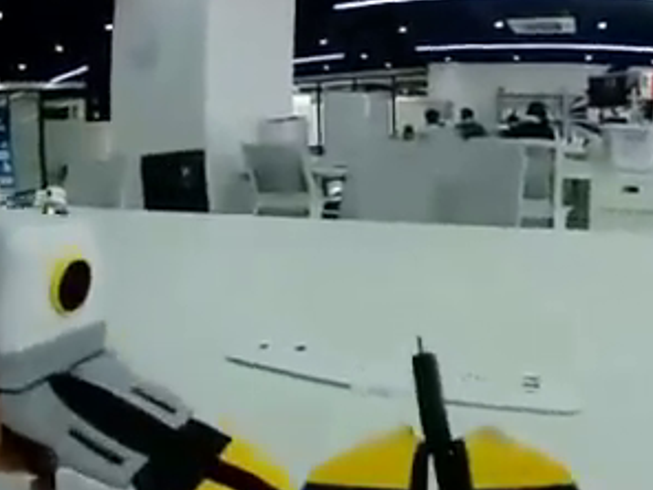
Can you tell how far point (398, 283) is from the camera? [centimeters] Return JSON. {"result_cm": 58.3}
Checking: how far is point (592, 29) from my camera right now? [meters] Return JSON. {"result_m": 4.152}
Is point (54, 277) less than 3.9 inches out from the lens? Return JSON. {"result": false}
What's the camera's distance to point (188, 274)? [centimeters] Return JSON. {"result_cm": 67.0}
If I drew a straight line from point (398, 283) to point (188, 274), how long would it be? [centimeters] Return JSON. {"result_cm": 30.8}
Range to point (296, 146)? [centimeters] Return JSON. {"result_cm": 252.1}
